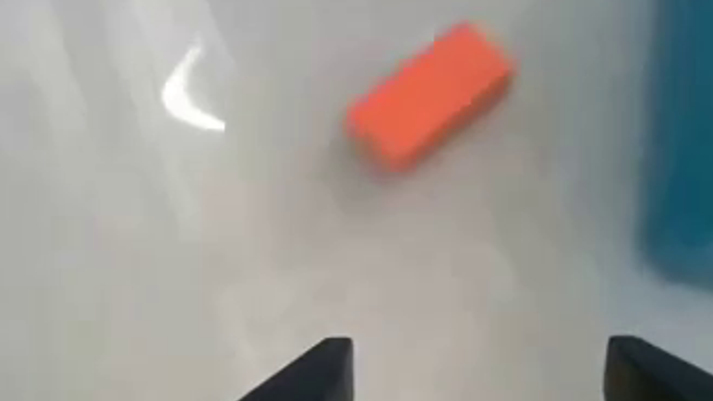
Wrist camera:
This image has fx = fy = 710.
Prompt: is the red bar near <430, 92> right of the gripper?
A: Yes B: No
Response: B

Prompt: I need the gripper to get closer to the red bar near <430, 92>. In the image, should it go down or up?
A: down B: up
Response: B

